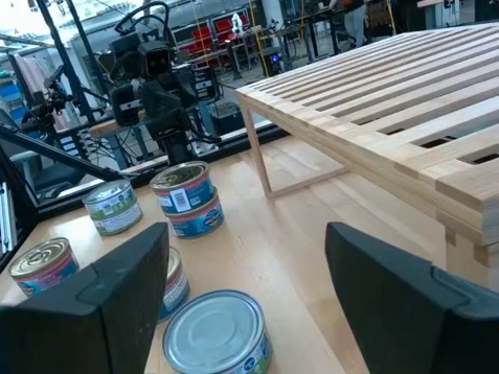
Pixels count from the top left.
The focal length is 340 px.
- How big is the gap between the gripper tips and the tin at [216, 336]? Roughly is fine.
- The tin at [216, 336] is 7 inches away.
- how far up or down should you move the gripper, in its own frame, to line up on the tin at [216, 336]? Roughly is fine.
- The gripper should go 6 inches down.
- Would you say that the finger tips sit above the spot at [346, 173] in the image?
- No.
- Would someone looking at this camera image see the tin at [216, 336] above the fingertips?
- No.
